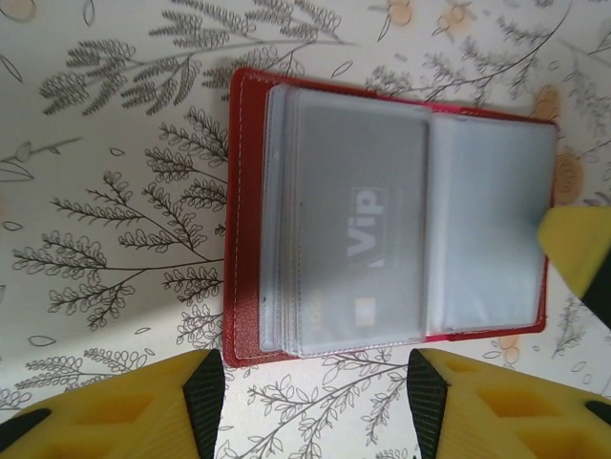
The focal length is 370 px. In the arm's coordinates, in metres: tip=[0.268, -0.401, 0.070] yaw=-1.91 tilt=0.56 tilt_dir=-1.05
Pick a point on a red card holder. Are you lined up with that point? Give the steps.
Red card holder: at (246, 220)
Where the gripper would land: (269, 323)
Error right in the picture ≈ -0.007 m
Error up in the picture ≈ 0.037 m
Picture right, in the arm's axes = (cos(yaw), sin(yaw)) = (cos(-1.91), sin(-1.91)) = (-0.333, -0.943)
Picture up, in the arm's axes = (-sin(yaw), cos(yaw)) = (0.943, -0.333)
Move = error right · picture right + error up · picture up = -0.007 · (-0.333, -0.943) + 0.037 · (0.943, -0.333) = (0.037, -0.006) m
Goal = tip + move = (0.268, -0.401) + (0.037, -0.006) = (0.305, -0.407) m
Length of the move = √(0.037² + (-0.006)²) = 0.037 m
Lined up (within 0.02 m)? 0.037 ≥ 0.02, so no
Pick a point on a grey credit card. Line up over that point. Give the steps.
Grey credit card: at (358, 220)
Where the gripper would land: (269, 323)
Error right in the picture ≈ 0.034 m
Error up in the picture ≈ 0.036 m
Picture right, in the arm's axes = (cos(yaw), sin(yaw)) = (cos(-1.91), sin(-1.91)) = (-0.333, -0.943)
Picture up, in the arm's axes = (-sin(yaw), cos(yaw)) = (0.943, -0.333)
Move = error right · picture right + error up · picture up = 0.034 · (-0.333, -0.943) + 0.036 · (0.943, -0.333) = (0.023, -0.044) m
Goal = tip + move = (0.268, -0.401) + (0.023, -0.044) = (0.291, -0.445) m
Length of the move = √(0.023² + (-0.044)²) = 0.050 m
Lined up before the move (within 0.02 m)? 0.050 ≥ 0.02, so no
